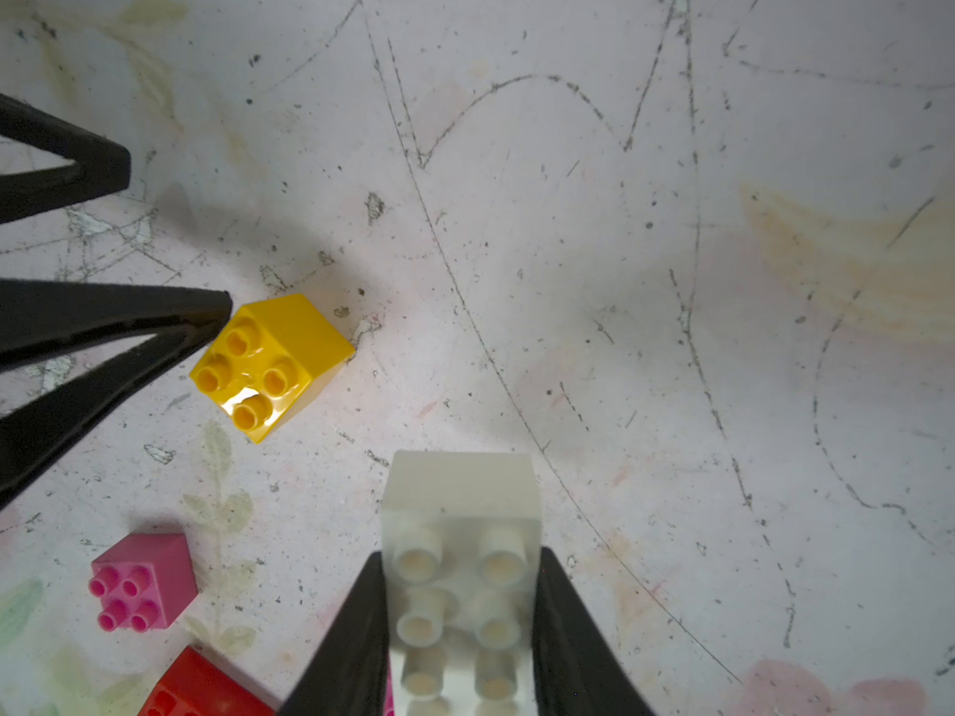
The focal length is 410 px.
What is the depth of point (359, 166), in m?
0.155
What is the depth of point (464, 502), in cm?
8.1
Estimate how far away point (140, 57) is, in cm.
15.8
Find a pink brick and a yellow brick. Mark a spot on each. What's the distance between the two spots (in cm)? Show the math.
Pink brick: pixel (143, 584), depth: about 17.9 cm
Yellow brick: pixel (277, 352), depth: about 13.1 cm
Offset in the image plane: about 12.4 cm
Depth offset = 17.9 - 13.1 = 4.8 cm
Total distance = sqrt(offset in the image plane^2 + depth offset^2) = sqrt(12.4^2 + 4.8^2) = 13.3 cm
